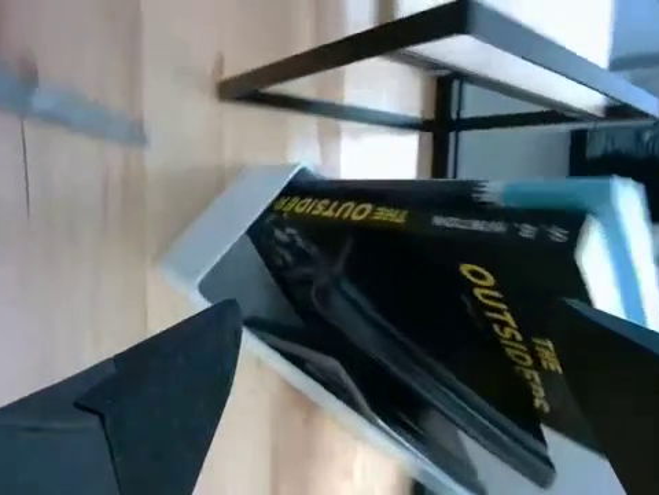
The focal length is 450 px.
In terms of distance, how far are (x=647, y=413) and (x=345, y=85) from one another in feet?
0.983

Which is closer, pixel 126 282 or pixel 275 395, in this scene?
pixel 126 282

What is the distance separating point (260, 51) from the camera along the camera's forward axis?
0.285 m

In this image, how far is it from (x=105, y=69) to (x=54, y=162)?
0.054 metres

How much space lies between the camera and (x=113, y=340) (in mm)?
255

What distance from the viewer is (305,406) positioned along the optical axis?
344 mm

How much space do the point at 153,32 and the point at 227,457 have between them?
0.267 meters

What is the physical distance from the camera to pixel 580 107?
0.242 m

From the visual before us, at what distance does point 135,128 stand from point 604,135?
8.120ft

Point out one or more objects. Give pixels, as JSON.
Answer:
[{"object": "black book", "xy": [437, 316]}]

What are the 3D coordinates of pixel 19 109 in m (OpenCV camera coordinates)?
(-0.140, -0.063, 0.213)

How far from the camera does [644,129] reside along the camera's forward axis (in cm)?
203.5

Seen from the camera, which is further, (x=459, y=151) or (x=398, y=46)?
(x=459, y=151)

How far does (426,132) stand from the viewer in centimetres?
38.8

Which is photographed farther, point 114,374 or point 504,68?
point 504,68

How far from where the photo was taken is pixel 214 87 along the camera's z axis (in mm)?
271

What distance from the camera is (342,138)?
33.3 cm

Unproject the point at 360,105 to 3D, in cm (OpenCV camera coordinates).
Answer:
(2.4, -10.8, 33.9)
